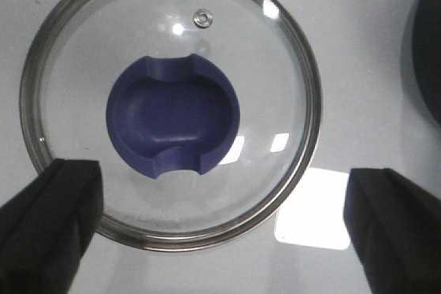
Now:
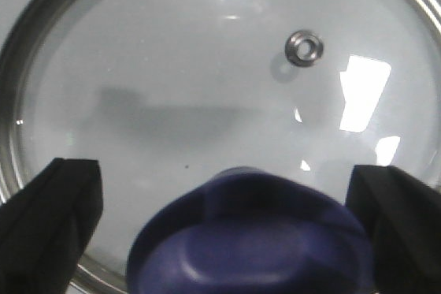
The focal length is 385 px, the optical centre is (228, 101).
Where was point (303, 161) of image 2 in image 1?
hidden
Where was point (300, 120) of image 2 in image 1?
hidden
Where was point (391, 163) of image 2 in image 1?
[276, 111]
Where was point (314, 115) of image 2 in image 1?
hidden
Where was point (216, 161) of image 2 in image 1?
hidden
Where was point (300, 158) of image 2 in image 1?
hidden
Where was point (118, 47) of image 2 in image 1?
[103, 38]
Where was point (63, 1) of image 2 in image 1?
[74, 10]
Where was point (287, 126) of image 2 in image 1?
hidden
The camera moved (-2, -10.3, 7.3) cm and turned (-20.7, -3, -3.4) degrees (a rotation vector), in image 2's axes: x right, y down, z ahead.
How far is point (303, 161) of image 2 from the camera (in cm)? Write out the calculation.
Same point in image 1: hidden, so can't triangulate
Depth by eye ≈ 15.4 cm
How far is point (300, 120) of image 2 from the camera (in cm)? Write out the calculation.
Same point in image 1: hidden, so can't triangulate
Depth by eye ≈ 14.6 cm
